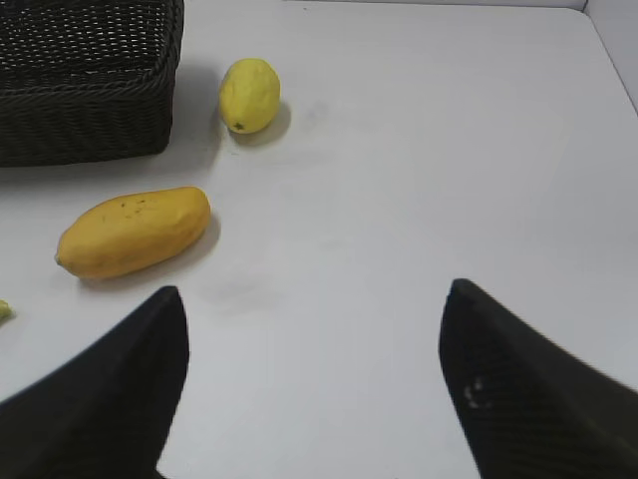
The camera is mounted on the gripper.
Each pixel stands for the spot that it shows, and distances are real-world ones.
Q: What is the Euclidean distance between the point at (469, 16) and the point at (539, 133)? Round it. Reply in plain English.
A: I get 22 centimeters.
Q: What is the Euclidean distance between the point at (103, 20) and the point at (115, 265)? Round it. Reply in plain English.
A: I get 31 centimeters.
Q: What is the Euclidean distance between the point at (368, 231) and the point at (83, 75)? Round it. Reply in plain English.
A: I get 39 centimeters.
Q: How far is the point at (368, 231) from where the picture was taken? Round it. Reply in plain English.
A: Close to 42 centimeters.
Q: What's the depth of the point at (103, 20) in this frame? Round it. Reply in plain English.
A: Around 54 centimeters.
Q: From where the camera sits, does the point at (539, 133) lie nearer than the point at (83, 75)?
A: yes
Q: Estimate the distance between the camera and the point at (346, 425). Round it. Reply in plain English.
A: About 32 centimeters from the camera.
